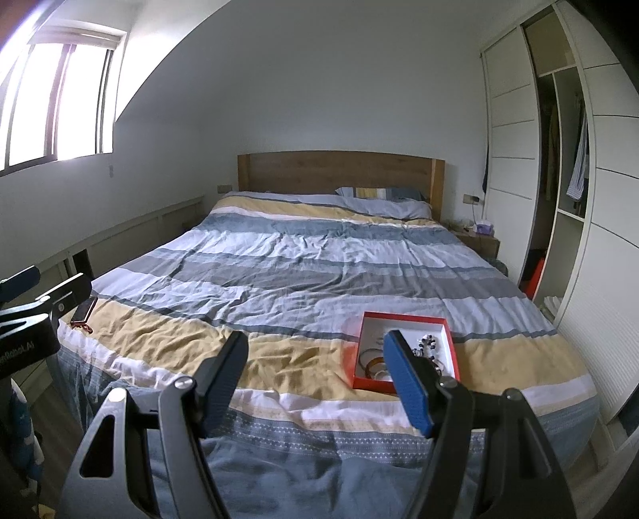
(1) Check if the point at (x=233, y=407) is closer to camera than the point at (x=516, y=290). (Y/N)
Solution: Y.
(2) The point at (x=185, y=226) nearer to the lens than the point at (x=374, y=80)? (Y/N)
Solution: N.
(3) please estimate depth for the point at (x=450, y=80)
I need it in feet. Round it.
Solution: 5
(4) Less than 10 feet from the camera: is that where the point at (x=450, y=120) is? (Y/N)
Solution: Y.
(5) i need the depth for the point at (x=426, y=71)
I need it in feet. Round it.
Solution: 5
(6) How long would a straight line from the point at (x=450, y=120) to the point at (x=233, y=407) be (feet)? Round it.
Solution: 8
